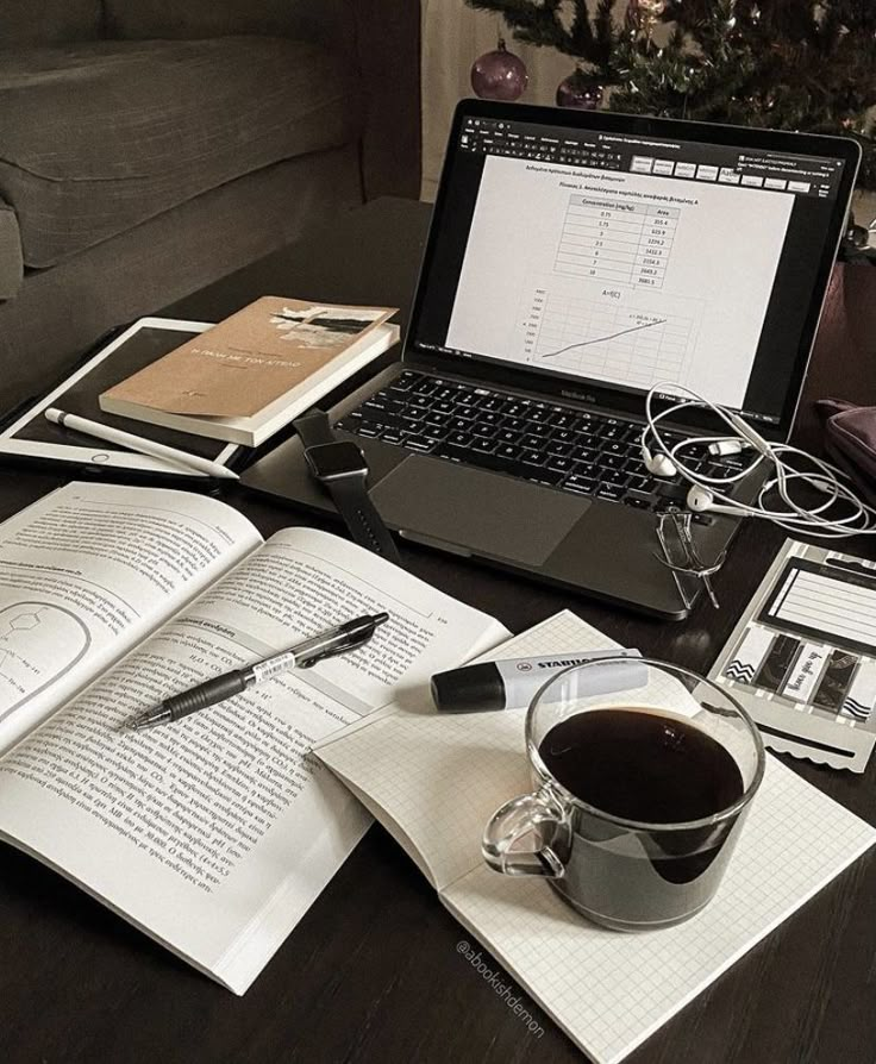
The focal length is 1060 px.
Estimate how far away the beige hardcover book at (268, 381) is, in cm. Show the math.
Edges: (99, 402), (395, 312)
True size across the view ~ 26.1 cm
Size in pixels = sqrt((395 - 99)**2 + (402 - 312)**2) = 309 px
Depth = focal length * true size / size in pixels = 1060 * 26.1 / 309 = 89.5 cm
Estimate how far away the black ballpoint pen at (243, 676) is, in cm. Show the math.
Edges: (123, 726), (387, 621)
True size across the view ~ 15.5 cm
Size in pixels = sqrt((387 - 123)**2 + (726 - 621)**2) = 284 px
Depth = focal length * true size / size in pixels = 1060 * 15.5 / 284 = 57.9 cm
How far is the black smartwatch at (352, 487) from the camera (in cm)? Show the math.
Edges: (307, 415), (400, 564)
True size across the view ~ 12.8 cm
Size in pixels = sqrt((400 - 307)**2 + (564 - 415)**2) = 176 px
Depth = focal length * true size / size in pixels = 1060 * 12.8 / 176 = 77.1 cm
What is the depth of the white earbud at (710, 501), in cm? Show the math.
Edges: (688, 490), (746, 516)
True size across the view ~ 4.3 cm
Size in pixels = sqrt((746 - 688)**2 + (516 - 490)**2) = 64 px
Depth = focal length * true size / size in pixels = 1060 * 4.3 / 64 = 71.2 cm
